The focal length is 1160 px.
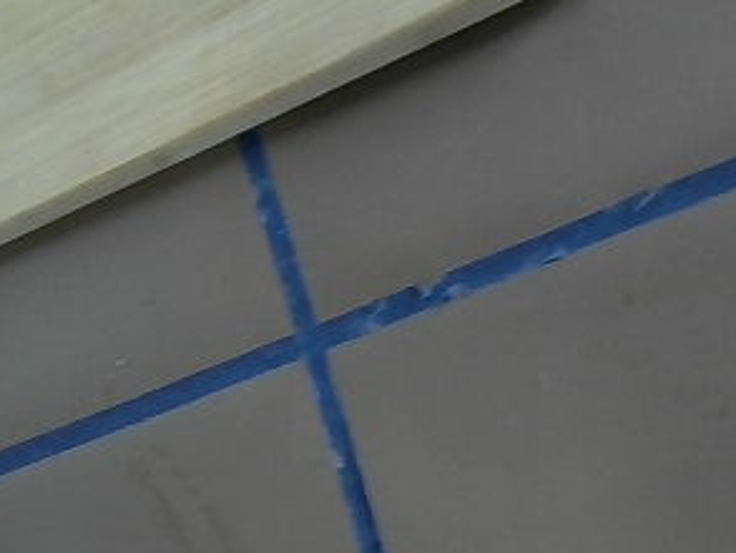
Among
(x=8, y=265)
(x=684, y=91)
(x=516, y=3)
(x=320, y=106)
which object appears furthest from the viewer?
(x=8, y=265)

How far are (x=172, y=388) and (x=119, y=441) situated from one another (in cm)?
3.3

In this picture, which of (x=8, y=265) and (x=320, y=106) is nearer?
(x=320, y=106)

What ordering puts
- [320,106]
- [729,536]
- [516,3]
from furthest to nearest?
[320,106] → [516,3] → [729,536]

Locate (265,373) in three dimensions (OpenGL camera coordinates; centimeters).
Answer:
(-3.8, -3.6, -43.9)

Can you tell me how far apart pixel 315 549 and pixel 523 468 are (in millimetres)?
87

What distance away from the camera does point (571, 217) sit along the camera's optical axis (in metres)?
0.386

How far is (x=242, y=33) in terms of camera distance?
17.22 inches

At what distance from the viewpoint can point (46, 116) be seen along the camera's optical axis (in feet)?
1.570

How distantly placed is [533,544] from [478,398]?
0.053 meters

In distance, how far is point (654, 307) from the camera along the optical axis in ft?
1.209

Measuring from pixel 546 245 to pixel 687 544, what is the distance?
10.9 cm

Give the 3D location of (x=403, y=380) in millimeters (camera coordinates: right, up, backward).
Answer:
(12, -37, -410)

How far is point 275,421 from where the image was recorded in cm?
43.5

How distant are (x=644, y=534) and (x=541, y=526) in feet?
0.117

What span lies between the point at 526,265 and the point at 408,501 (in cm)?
9.3

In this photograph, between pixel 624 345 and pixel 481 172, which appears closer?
pixel 624 345

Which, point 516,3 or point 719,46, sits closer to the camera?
point 719,46

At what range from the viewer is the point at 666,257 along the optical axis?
36.8cm

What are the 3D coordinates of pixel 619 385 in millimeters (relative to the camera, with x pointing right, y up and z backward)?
(82, -35, -371)

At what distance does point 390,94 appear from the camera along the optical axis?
42.4 cm

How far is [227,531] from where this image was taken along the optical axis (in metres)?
0.440

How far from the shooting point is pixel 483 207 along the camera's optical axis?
0.402 meters
